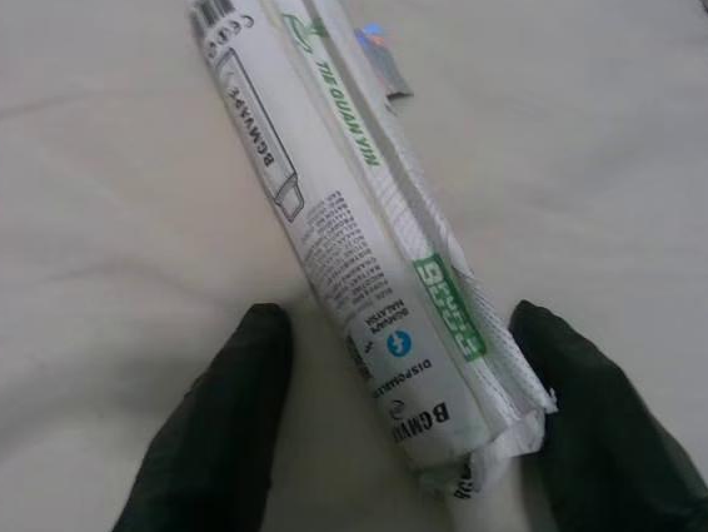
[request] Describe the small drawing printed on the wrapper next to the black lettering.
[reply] It is a black outline of a long, narrow device with a narrower mouthpiece at one end.
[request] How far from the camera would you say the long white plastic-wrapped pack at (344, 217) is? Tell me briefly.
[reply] About 3.8 inches.
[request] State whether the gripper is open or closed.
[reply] The gripper is open, with its two dark fingers spread apart.
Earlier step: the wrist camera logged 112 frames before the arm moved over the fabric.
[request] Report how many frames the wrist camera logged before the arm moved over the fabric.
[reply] The wrist camera logged 112 frames.
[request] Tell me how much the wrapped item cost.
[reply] Can't tell from the photo.
